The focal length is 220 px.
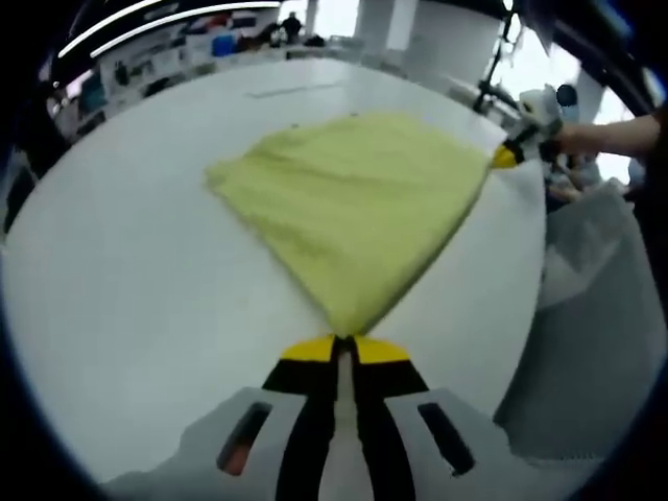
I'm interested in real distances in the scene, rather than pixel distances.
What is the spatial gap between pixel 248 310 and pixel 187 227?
97 mm

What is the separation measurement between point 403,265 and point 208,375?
149mm

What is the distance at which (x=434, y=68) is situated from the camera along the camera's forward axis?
3.156 m

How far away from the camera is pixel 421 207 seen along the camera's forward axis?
7.82 inches

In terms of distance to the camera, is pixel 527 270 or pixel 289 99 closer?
pixel 527 270

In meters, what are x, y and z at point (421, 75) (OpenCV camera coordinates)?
(1.657, -3.577, 3.445)

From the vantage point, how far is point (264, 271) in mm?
144

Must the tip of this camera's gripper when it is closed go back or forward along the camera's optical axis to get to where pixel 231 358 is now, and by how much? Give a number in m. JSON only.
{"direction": "back", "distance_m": 0.018}

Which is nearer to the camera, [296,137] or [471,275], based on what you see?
[471,275]

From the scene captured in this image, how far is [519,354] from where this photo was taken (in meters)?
0.125

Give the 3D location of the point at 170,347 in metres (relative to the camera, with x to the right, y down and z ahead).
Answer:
(-0.110, 0.065, 0.099)

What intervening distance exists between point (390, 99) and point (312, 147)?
0.369 m

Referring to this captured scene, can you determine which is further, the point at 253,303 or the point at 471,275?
the point at 471,275

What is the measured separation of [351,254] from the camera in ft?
0.496

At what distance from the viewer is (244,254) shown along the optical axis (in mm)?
150

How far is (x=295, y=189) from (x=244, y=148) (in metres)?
0.115

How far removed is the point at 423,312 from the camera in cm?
14.2

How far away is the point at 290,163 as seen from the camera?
0.682 feet

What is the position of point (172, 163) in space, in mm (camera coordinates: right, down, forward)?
(-214, -104, 205)

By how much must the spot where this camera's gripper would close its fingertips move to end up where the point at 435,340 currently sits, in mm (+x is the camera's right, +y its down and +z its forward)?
(65, 13, 6)

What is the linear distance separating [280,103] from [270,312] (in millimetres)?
381

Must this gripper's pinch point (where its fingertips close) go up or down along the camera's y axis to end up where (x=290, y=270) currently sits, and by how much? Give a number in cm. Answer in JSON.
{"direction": "up", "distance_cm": 3.3}

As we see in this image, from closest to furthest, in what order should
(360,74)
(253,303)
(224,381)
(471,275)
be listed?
(224,381) < (253,303) < (471,275) < (360,74)

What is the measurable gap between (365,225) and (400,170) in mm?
105

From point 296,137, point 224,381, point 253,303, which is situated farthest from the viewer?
point 296,137

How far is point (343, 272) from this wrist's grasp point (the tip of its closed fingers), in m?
0.038

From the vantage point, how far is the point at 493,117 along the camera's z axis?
1.539 m
